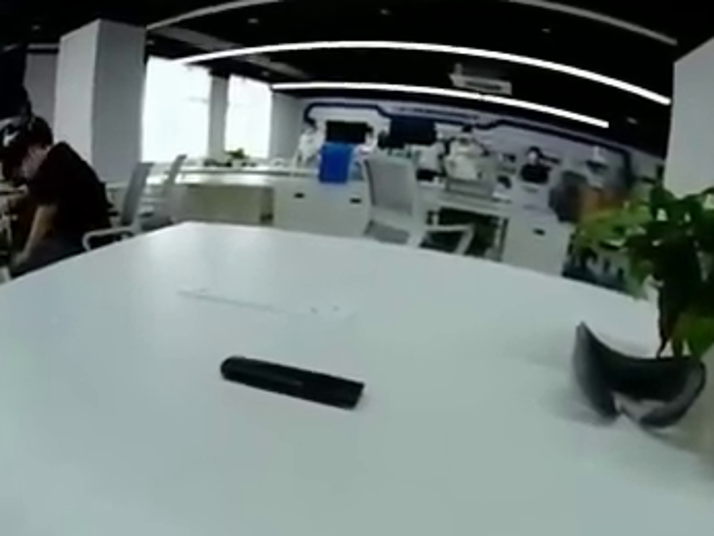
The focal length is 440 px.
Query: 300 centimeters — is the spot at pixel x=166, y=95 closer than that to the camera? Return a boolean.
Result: false
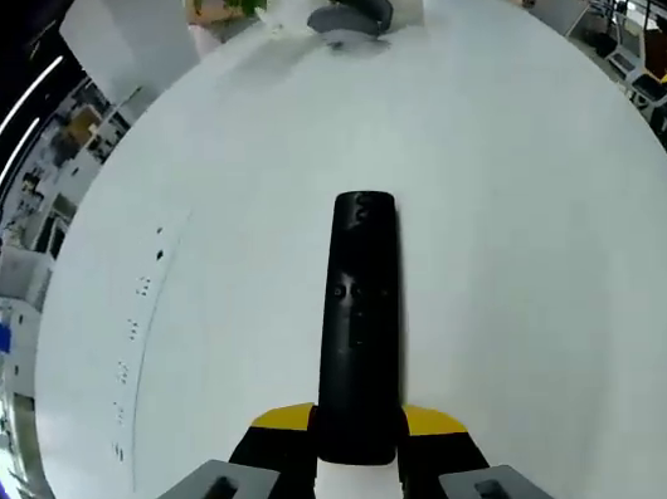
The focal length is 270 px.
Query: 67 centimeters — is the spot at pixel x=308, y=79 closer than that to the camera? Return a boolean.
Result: true
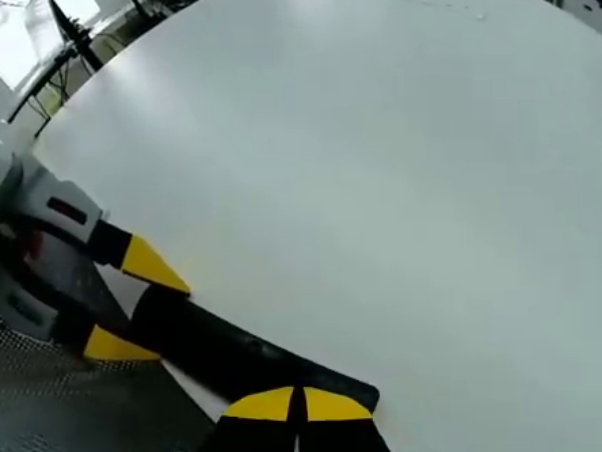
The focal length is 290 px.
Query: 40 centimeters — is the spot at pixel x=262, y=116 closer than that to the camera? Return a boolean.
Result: true
